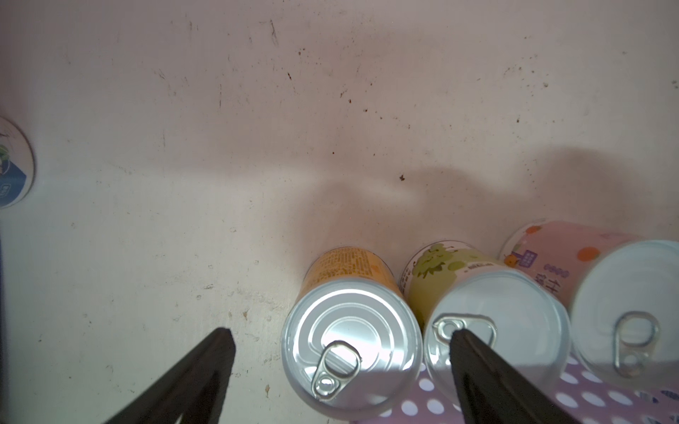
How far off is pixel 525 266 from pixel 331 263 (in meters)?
0.127

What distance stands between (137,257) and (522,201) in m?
0.296

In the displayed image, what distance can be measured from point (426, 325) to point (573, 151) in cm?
16.3

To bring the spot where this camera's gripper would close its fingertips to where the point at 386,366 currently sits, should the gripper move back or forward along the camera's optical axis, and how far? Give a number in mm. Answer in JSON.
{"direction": "forward", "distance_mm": 33}

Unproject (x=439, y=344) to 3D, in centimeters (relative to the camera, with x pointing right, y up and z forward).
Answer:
(5.3, -6.8, 12.6)

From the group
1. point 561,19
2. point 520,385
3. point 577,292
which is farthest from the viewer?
point 561,19

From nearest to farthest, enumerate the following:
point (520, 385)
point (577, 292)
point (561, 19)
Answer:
point (520, 385)
point (577, 292)
point (561, 19)

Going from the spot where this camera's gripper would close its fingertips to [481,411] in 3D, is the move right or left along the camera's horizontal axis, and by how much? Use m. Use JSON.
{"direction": "right", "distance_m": 0.048}

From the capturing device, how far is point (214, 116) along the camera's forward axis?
17.4 centimetres

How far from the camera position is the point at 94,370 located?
19.6 centimetres

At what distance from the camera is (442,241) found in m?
0.180

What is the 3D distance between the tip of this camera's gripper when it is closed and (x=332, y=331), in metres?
0.034

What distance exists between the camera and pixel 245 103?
6.81 inches

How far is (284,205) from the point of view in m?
0.179

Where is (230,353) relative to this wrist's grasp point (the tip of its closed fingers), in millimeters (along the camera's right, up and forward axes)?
(-45, -5, 1)

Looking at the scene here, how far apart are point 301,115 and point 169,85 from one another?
0.322ft

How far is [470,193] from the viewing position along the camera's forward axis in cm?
17.6

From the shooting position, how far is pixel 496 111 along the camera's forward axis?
17.0cm

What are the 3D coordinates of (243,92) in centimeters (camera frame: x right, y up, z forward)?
(-7.0, 7.9, 17.2)

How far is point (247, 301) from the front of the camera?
0.614ft

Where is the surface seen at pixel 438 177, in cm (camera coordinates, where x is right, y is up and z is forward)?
(7.3, 2.1, 17.5)

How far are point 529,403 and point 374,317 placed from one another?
7.1 cm

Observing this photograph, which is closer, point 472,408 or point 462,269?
point 472,408

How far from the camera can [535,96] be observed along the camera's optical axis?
16.9 centimetres

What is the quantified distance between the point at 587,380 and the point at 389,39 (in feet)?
0.779

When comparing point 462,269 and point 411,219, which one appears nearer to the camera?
point 462,269

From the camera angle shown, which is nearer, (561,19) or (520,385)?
(520,385)
